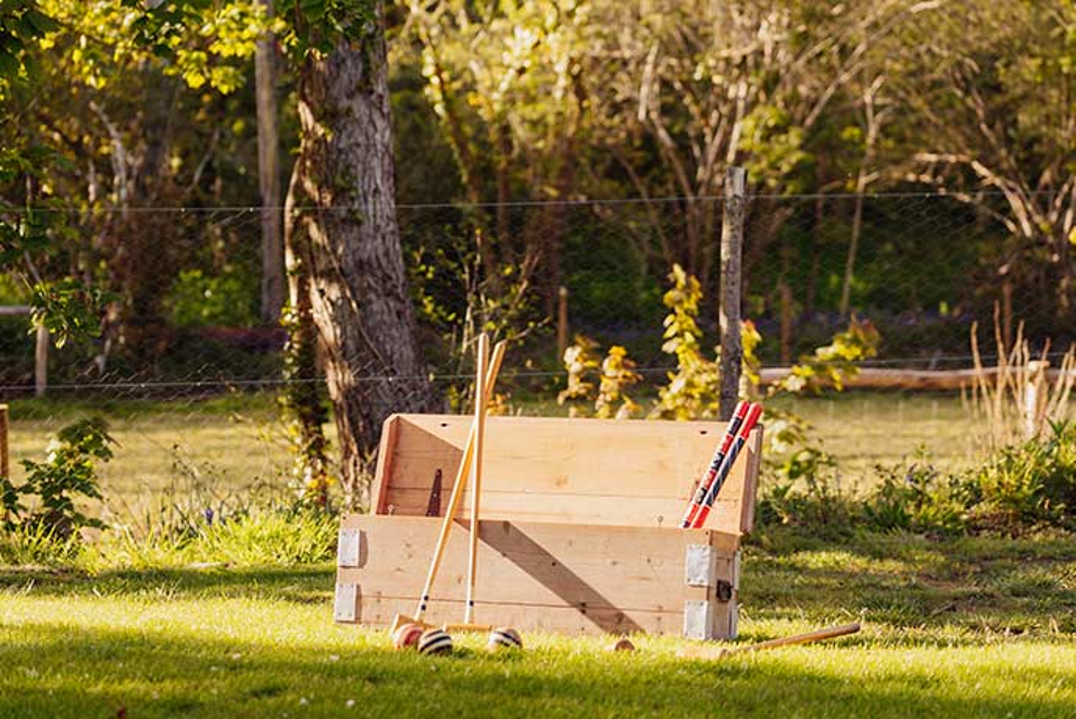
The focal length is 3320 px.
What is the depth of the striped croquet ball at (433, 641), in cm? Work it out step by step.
Opposite edges: (417, 643), (453, 643)
True size ≈ 11.0 cm
Apparent size = 453 - 417 = 36 px
Depth = focal length * true size / apparent size = 3320 * 11.0 / 36 = 1014.4 cm
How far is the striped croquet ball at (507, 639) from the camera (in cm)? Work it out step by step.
Opposite edges: (488, 641), (522, 641)
True size ≈ 11.1 cm
Apparent size = 522 - 488 = 34 px
Depth = focal length * true size / apparent size = 3320 * 11.1 / 34 = 1083.9 cm
